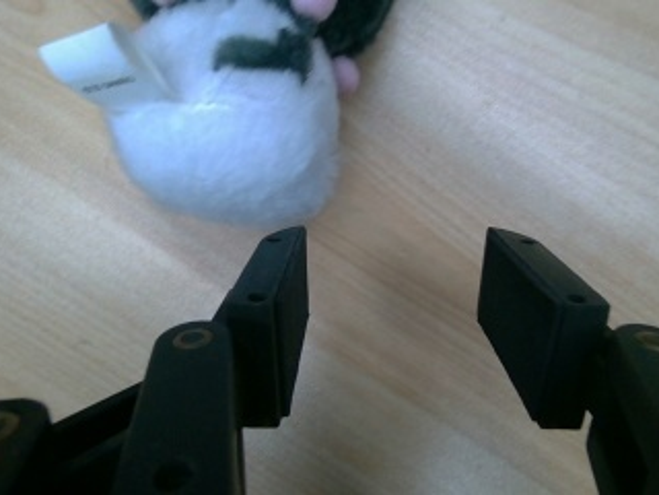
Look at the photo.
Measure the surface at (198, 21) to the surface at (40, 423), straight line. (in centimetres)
7.3 cm

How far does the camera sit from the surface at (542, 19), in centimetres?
13.2 cm

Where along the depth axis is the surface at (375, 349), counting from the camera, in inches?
5.4 in

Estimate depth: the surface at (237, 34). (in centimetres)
8.8 cm

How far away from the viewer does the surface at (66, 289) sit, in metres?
0.143 m

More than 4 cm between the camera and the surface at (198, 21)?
Yes

